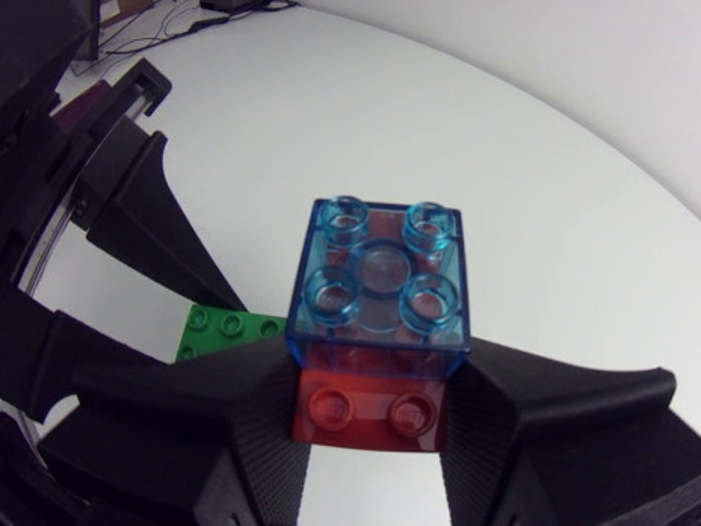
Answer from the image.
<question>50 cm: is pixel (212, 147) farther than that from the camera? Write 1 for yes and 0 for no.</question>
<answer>0</answer>
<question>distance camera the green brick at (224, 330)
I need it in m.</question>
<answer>0.122</answer>
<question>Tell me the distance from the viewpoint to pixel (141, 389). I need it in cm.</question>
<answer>4.1</answer>
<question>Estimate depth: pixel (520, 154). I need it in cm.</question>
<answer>41.6</answer>
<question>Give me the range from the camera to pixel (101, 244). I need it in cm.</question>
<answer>10.8</answer>
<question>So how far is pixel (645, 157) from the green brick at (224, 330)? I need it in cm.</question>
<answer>67.4</answer>
